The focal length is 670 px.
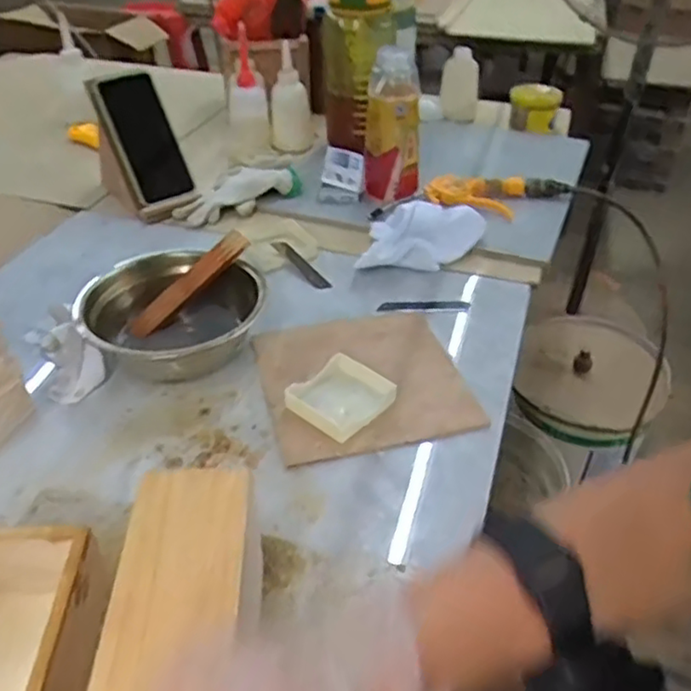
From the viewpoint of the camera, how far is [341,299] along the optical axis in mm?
741

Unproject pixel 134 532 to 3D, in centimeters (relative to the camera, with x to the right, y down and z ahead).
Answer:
(-11.6, 10.3, 37.1)

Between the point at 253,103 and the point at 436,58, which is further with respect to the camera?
the point at 436,58

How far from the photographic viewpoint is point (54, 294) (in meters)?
0.758

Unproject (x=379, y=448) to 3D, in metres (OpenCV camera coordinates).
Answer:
(0.029, 0.087, 0.570)

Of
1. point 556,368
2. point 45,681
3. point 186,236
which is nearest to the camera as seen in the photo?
point 45,681

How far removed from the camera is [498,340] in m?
0.683

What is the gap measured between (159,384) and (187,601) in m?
0.329

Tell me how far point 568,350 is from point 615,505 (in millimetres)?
1163

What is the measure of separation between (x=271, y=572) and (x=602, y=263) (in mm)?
1827

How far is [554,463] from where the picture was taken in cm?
125.2

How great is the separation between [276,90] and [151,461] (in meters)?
0.701

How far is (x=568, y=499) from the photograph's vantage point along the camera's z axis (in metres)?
0.303

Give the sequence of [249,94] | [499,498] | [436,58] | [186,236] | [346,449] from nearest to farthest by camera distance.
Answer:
1. [346,449]
2. [186,236]
3. [249,94]
4. [499,498]
5. [436,58]

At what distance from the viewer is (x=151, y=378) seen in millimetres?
638

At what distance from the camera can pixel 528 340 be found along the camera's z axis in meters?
1.404

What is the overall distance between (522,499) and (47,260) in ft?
2.975

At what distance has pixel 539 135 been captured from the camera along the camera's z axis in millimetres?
1116

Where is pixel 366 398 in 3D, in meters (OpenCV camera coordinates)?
(0.019, 0.048, 0.607)

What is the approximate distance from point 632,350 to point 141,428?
1.130 m

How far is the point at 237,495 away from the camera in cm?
38.0

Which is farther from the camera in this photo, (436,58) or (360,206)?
(436,58)
